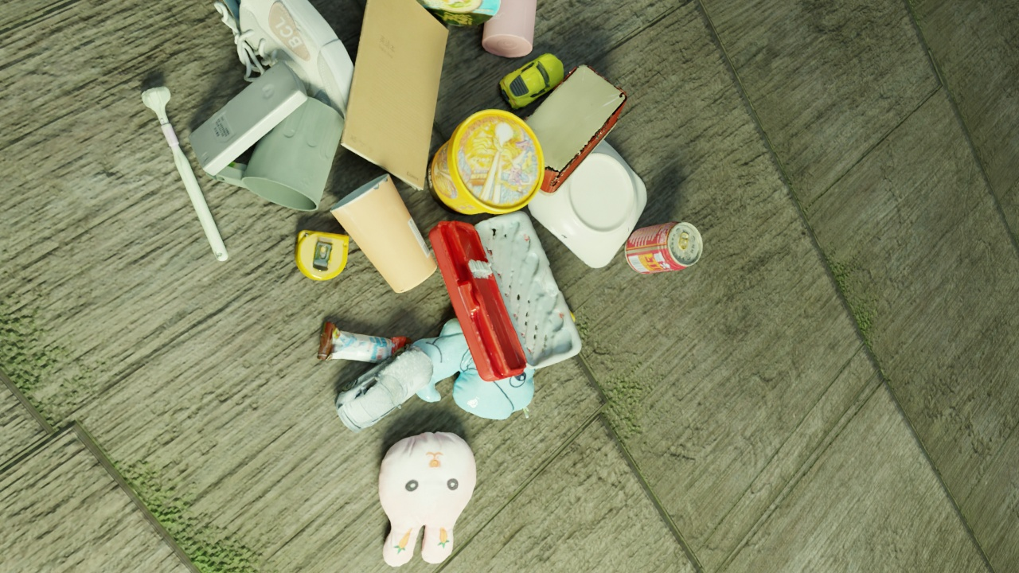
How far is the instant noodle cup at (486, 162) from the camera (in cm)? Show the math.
Edge pixels: (430, 164), (544, 163)
Real span ~ 13.7 cm
Apparent span = sqrt((544 - 430)**2 + (164 - 163)**2) = 114 px
Focal length ~ 730 px
Depth = focal length * real span / apparent span = 730 * 13.7 / 114 = 87.7 cm
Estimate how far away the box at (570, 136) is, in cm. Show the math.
Edge pixels: (627, 94), (541, 189)
Real span ~ 16.6 cm
Apparent span = sqrt((627 - 541)**2 + (189 - 94)**2) = 128 px
Depth = focal length * real span / apparent span = 730 * 16.6 / 128 = 94.7 cm
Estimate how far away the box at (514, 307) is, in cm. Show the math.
Edge pixels: (457, 221), (513, 376)
Real span ~ 20.1 cm
Apparent span = sqrt((513 - 457)**2 + (376 - 221)**2) = 165 px
Depth = focal length * real span / apparent span = 730 * 20.1 / 165 = 88.9 cm
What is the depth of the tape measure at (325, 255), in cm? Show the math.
Edge pixels: (294, 255), (347, 255)
Real span ~ 6.0 cm
Apparent span = 347 - 294 = 53 px
Depth = focal length * real span / apparent span = 730 * 6.0 / 53 = 82.6 cm
